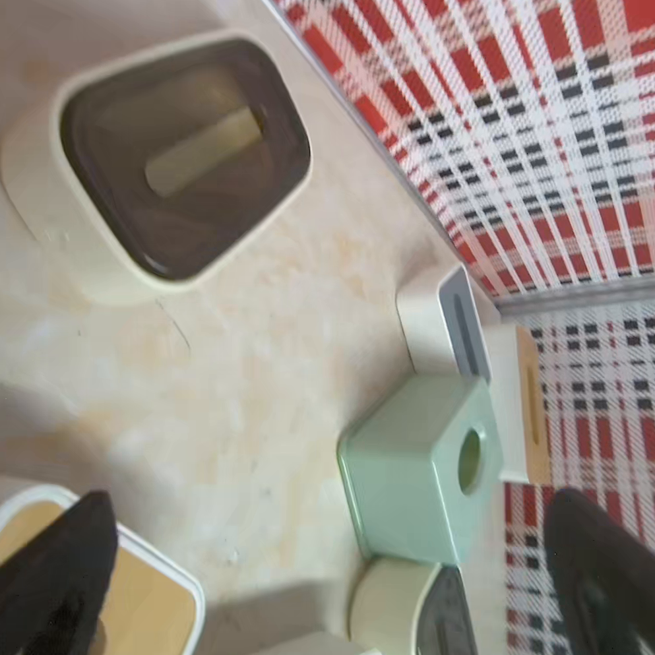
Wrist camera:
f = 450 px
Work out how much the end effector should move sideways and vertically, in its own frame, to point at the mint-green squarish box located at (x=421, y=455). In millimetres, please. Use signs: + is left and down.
[-83, 234]
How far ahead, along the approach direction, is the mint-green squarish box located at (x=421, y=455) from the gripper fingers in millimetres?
219
